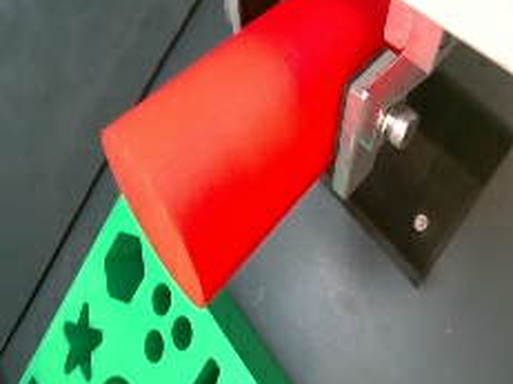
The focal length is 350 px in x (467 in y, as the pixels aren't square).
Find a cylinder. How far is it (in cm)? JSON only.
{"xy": [209, 163], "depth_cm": 10.1}
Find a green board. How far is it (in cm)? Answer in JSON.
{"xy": [129, 376], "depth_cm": 31.7}
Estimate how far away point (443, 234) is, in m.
0.273
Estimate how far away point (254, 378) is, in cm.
27.4
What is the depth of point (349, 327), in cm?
29.8
